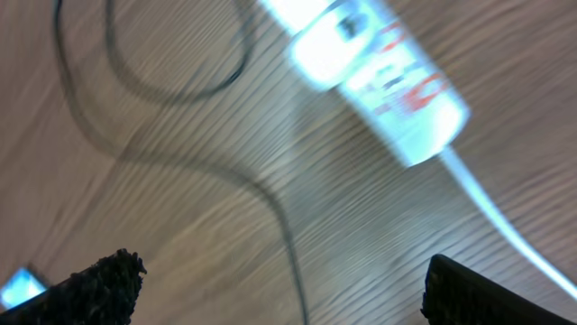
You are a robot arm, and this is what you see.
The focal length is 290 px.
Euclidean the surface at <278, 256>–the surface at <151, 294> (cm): 18.6
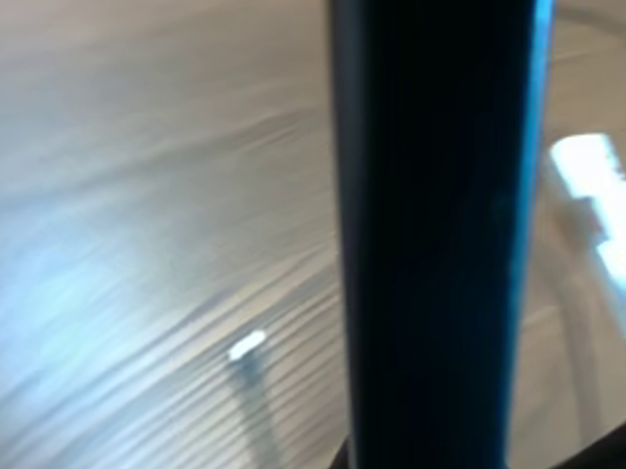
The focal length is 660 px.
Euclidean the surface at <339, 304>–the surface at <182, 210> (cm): 12.1
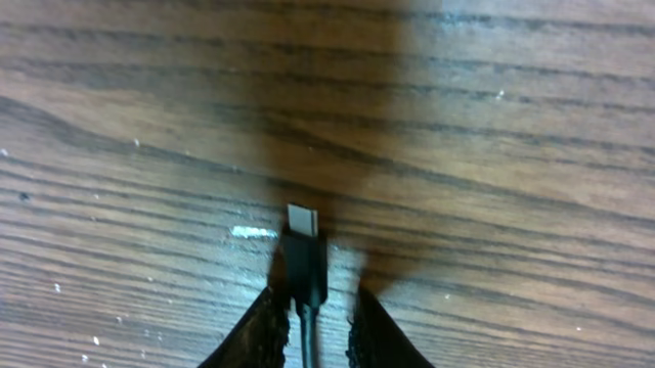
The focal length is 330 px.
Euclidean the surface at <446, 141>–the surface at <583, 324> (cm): 7.4
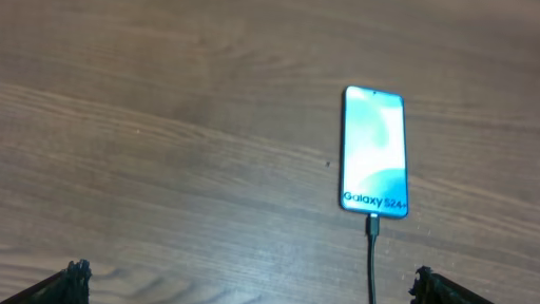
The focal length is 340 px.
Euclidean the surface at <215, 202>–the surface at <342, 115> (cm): 18.5
